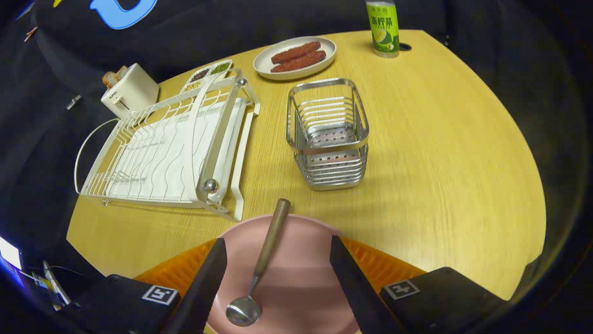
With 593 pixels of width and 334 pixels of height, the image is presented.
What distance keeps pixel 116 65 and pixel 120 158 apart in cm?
56.9

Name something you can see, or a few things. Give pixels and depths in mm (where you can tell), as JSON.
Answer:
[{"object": "seasoning tray", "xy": [209, 72], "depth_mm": 507}, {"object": "green drink bottle", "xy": [383, 21], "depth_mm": 284}, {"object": "spoon", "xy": [259, 269], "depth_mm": 195}, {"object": "small toaster", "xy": [129, 90], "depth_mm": 417}, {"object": "metal wire basket", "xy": [327, 133]}, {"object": "white dish rack", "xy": [170, 152], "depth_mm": 369}]

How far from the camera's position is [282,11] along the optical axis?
1.572 feet

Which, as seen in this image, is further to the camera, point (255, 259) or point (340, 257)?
point (255, 259)

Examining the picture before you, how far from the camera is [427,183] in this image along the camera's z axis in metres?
0.219

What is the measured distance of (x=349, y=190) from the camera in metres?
0.243

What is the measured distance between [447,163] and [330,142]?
163 millimetres

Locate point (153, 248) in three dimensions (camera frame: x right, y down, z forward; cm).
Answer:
(-22.5, 15.4, 26.0)

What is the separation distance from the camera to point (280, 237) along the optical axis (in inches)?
8.52

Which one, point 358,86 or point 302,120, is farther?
point 358,86

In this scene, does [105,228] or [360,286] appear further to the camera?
[105,228]

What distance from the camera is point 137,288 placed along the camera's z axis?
0.058m

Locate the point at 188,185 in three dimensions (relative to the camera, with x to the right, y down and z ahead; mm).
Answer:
(-98, 21, 176)

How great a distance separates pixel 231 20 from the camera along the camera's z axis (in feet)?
1.614

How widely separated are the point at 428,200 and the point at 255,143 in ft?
0.855

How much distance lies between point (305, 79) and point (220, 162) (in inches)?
9.83

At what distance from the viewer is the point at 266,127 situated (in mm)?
337

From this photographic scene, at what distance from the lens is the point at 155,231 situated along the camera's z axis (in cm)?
27.7
